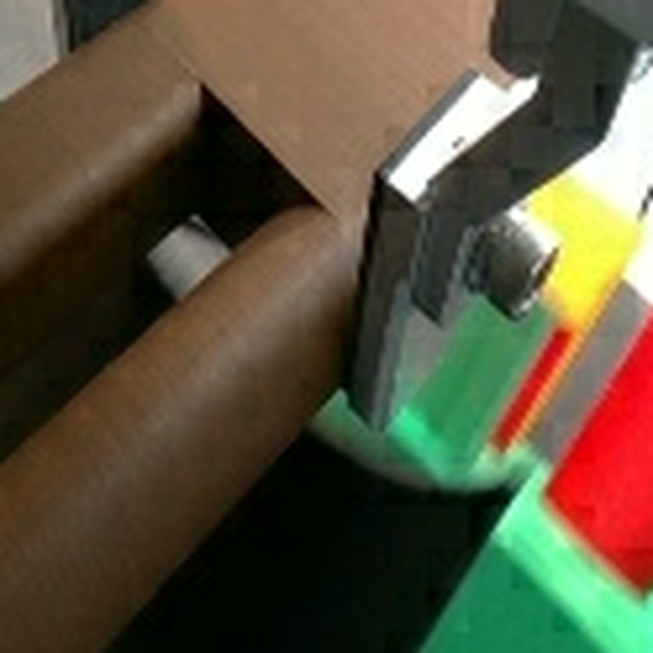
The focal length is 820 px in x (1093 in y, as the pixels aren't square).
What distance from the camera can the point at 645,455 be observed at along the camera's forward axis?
1.081 ft

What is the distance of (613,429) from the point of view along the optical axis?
33.8 cm

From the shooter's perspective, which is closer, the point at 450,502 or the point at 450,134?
the point at 450,134

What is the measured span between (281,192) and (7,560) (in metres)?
0.065

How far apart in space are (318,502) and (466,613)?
0.114 meters

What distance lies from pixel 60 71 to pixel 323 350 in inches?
2.29

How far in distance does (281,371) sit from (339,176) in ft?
0.094

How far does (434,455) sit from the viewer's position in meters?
0.266

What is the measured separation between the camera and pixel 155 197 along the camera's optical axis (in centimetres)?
14.0

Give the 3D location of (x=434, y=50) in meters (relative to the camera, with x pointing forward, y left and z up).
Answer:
(0.155, -0.019, 0.037)

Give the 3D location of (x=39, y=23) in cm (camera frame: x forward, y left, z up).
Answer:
(43.8, 15.7, 12.5)

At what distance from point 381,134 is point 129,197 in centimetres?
4.4

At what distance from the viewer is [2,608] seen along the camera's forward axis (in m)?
0.097

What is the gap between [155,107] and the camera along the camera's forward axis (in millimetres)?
140

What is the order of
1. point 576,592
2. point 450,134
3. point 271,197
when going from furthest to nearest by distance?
point 576,592
point 271,197
point 450,134

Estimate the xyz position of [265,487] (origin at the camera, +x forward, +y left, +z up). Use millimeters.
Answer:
(159, 12, -23)

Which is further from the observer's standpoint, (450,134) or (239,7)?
(239,7)

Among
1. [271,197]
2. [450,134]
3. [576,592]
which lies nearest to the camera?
[450,134]

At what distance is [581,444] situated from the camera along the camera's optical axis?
1.143ft

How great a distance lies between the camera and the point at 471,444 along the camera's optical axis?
280 millimetres

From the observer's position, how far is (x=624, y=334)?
56.6 cm

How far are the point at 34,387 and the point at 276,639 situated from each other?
0.070 m

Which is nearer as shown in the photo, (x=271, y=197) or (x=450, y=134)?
(x=450, y=134)
